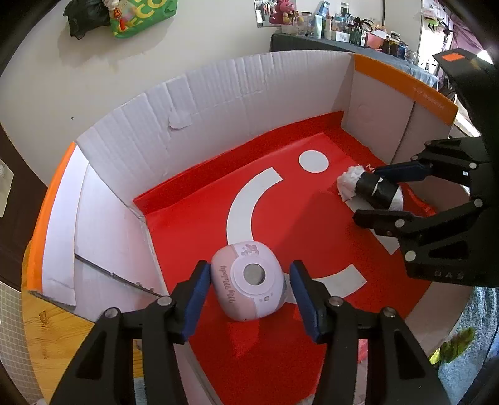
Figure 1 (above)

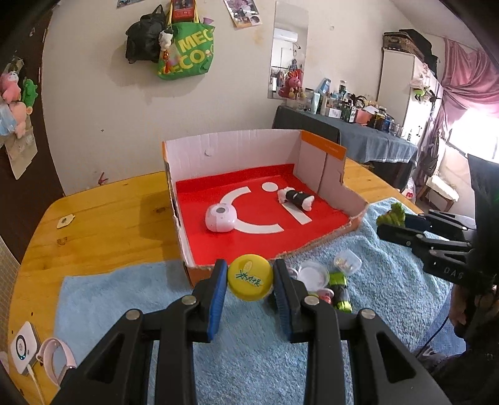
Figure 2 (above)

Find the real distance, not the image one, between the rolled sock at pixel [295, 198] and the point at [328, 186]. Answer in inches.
3
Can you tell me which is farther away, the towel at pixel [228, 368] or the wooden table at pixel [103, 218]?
wooden table
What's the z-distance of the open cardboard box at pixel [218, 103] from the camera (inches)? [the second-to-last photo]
5
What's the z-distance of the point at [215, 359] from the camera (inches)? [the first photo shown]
4
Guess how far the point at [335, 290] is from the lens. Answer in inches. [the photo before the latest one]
5
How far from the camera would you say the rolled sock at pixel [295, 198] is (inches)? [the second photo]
13
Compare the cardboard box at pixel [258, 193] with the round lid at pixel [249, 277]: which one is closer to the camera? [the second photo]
round lid
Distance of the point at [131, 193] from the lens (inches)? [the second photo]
14
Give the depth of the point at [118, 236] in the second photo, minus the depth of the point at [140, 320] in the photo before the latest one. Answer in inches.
8
